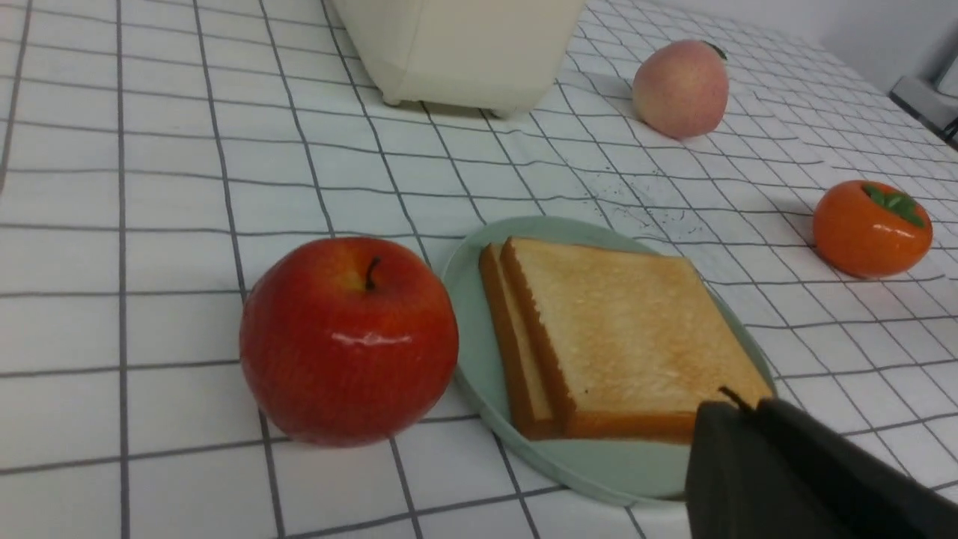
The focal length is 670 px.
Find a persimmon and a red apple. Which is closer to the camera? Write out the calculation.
Persimmon: at (870, 219), depth ≈ 48.7 cm
Red apple: at (347, 326), depth ≈ 22.2 cm
Depths: 22.2 < 48.7
Answer: red apple
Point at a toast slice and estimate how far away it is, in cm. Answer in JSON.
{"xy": [637, 346], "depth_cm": 31.7}
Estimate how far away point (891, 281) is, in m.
0.542
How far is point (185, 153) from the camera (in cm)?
35.9
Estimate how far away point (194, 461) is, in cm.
24.0
